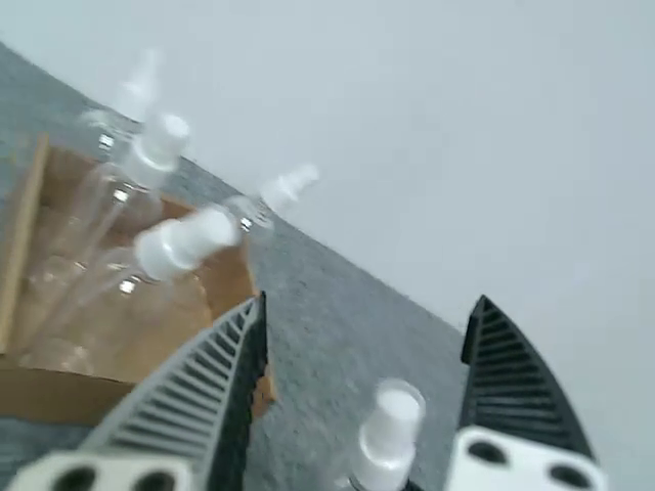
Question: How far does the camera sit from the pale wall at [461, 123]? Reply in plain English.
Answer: Roughly 0.514 m.

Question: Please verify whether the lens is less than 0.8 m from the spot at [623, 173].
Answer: yes

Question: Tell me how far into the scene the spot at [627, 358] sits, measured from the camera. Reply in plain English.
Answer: Roughly 0.698 m from the viewpoint.

